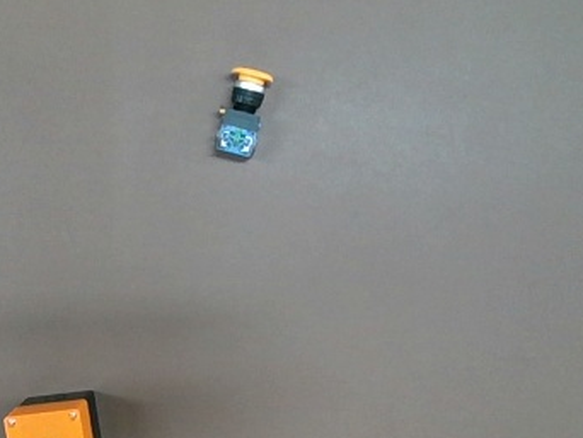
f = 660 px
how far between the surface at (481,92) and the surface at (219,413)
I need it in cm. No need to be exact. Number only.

39

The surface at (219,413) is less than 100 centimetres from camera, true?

Yes.

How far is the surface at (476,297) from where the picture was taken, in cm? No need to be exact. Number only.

65

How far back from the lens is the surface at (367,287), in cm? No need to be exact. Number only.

64

